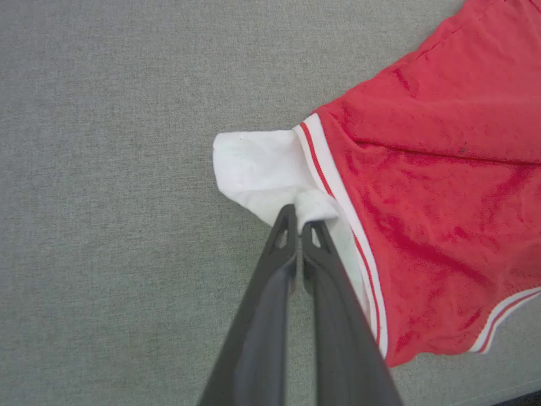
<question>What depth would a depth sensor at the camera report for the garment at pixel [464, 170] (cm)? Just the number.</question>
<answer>18.8</answer>
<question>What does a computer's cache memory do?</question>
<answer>Keeps frequently used data quickly accessible</answer>
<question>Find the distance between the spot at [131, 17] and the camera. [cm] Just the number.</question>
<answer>21.2</answer>
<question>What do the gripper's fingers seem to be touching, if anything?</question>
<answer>White fabric on the red cloth item</answer>
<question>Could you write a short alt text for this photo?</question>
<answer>Dark gripper fingers meet the white edge of a red piece of fabric on a grey surface.</answer>
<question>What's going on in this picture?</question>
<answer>Two dark gripper fingers are at the white part of a red cloth item with striped trim, which lies on a plain grey surface.</answer>
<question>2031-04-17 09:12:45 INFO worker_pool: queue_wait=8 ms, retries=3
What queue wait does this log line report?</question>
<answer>The log line reports a queue wait of 8 ms.</answer>
